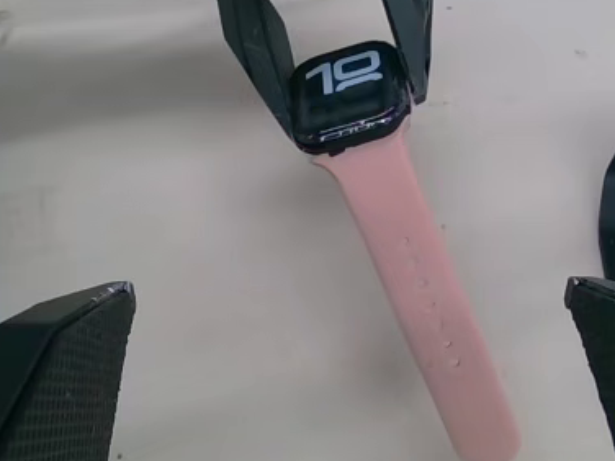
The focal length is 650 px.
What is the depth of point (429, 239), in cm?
17.6
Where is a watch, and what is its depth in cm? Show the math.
Position in the image: (349, 95)
Endpoints: (333, 54), (461, 457)
Apparent size = √((461 - 333)² + (457 - 54)²) = 423 px
Actual size ≈ 12.3 cm
Distance = focal length · actual size / apparent size = 650 · 12.3 / 423 = 18.9 cm
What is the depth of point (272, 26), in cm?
19.8
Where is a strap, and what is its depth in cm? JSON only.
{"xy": [424, 313], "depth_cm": 17.8}
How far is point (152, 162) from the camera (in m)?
0.298
